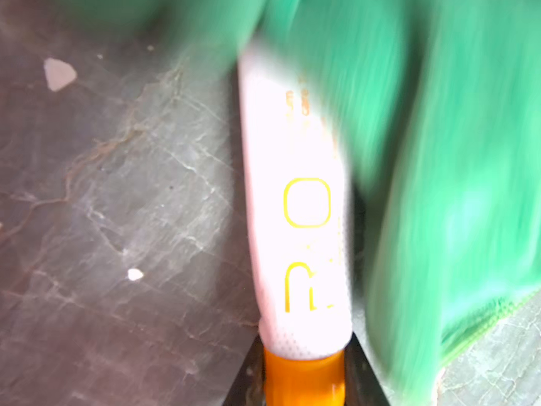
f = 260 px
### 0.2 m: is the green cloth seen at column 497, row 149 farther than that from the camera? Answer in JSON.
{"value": false}

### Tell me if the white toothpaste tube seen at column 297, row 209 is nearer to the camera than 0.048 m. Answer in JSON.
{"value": false}

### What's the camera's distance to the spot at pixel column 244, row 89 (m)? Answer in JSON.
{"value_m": 0.084}

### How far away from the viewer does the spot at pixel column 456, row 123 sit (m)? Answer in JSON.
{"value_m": 0.067}

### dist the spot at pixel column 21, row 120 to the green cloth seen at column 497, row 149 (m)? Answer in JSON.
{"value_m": 0.146}

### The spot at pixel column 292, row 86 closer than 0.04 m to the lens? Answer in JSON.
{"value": false}

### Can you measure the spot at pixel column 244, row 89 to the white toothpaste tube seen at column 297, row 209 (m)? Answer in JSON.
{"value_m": 0.040}

